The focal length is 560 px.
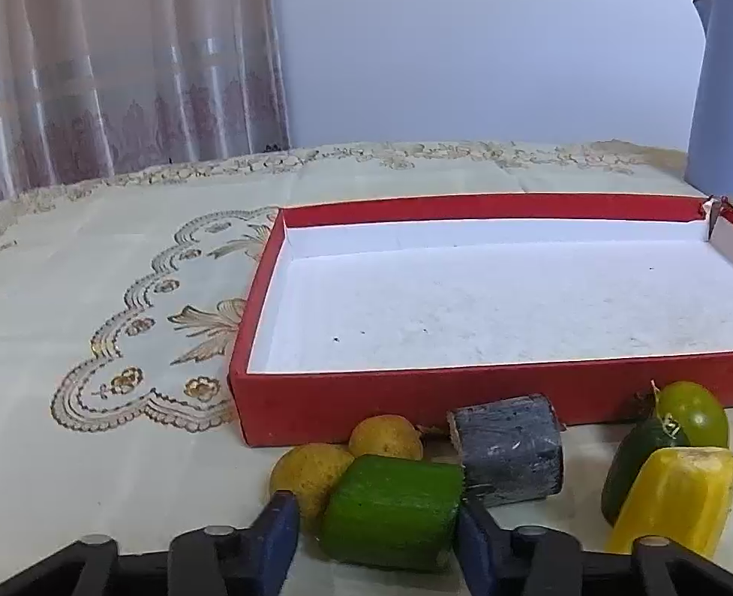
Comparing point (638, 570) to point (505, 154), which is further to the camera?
point (505, 154)

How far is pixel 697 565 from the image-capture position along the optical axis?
0.075 metres

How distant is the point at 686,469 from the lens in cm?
12.7

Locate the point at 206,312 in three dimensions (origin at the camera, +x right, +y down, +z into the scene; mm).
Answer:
(-92, 7, 317)

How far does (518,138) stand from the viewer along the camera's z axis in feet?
4.012

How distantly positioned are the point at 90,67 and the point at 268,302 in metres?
0.856

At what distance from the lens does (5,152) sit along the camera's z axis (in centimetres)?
76.4

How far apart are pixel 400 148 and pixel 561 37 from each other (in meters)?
0.705

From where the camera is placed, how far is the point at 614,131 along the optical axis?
1136 mm

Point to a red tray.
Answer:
[529,388]

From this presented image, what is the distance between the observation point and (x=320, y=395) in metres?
0.197

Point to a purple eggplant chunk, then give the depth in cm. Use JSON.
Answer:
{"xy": [506, 448], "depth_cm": 16.5}

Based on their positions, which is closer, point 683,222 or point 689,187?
point 683,222

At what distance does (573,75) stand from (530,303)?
1.021m

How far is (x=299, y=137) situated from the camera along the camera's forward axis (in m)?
1.409

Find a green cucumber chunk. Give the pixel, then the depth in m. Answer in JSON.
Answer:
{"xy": [392, 509], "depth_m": 0.142}

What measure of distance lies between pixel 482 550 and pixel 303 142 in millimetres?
1398

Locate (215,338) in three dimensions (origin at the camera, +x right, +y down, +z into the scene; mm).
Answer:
(-80, 20, 291)

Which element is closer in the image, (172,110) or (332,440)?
(332,440)

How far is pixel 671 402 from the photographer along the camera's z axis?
0.580 feet
